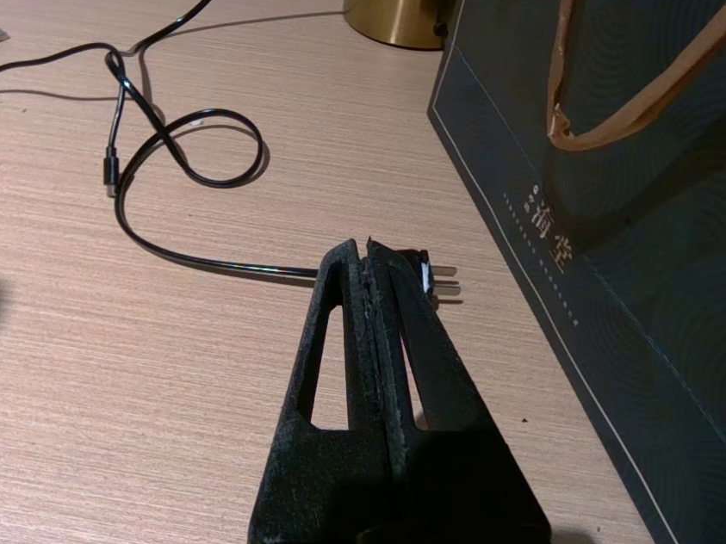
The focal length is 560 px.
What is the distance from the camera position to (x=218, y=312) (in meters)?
0.273

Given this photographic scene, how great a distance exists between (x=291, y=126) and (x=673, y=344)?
26.2cm

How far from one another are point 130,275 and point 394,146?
19.1 centimetres

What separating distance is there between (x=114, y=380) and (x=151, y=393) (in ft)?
0.060

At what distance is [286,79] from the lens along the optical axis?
41.2 cm

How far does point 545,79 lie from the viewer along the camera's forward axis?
0.892 ft

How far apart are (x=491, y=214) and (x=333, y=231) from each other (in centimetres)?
9.4

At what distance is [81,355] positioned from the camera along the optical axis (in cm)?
24.5

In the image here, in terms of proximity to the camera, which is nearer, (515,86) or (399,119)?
(515,86)

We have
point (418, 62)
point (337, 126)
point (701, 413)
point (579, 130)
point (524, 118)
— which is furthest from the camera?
point (418, 62)

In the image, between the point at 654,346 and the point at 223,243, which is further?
the point at 223,243

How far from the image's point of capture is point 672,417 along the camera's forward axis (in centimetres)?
21.6

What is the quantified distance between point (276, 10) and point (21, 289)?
33.3cm

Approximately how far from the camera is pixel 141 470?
8.48 inches

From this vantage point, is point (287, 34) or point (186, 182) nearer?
point (186, 182)

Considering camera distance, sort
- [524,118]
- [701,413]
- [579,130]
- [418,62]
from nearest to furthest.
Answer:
1. [701,413]
2. [579,130]
3. [524,118]
4. [418,62]

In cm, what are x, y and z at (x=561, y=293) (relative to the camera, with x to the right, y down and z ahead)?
(9.5, 1.0, 27.7)

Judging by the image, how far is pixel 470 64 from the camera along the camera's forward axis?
0.338 meters

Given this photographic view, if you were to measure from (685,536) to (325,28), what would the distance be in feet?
1.393

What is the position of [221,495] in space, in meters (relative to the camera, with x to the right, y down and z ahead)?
(-0.056, 0.088, 0.214)

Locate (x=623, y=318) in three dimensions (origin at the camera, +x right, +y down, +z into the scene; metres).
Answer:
(0.106, 0.019, 0.237)

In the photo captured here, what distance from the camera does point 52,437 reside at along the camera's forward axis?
218mm

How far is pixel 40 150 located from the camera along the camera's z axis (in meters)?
0.331
